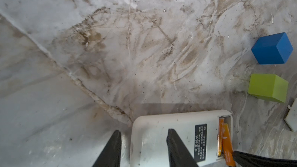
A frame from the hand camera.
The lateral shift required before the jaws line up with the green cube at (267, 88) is 16.8 cm right.
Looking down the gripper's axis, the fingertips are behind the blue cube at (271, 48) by 10.2 cm.
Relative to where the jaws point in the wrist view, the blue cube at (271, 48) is 2.9 cm up.
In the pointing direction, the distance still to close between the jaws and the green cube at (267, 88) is 7.7 cm.
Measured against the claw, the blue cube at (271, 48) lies right.
